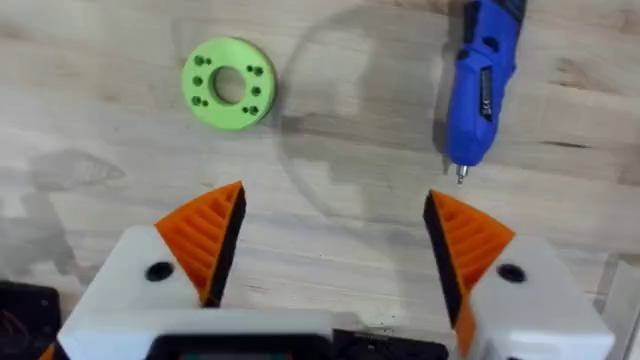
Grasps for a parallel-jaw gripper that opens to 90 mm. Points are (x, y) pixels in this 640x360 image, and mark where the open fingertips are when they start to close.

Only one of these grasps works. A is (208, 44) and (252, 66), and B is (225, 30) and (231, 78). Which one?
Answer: B

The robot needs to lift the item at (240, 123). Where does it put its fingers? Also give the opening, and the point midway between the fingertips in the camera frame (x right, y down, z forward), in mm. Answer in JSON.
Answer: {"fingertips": [[233, 87], [249, 135]], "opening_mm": 51, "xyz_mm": [-86, -65, 379]}

